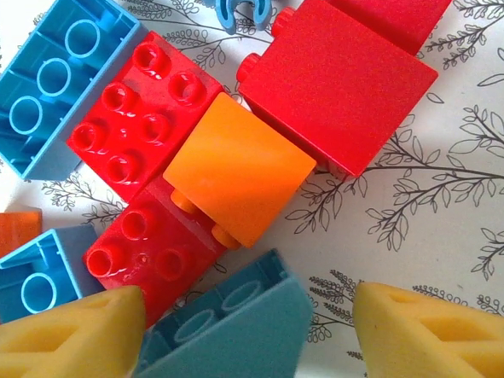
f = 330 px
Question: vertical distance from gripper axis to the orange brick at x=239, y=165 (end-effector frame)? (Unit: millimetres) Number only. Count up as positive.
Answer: +37

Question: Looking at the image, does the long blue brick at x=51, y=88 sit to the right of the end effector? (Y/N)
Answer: N.

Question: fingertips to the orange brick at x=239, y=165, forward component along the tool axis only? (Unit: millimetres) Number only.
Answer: 9

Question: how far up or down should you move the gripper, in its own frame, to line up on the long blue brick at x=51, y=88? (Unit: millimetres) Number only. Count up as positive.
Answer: +50

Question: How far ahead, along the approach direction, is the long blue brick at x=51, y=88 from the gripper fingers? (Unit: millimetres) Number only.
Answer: 45

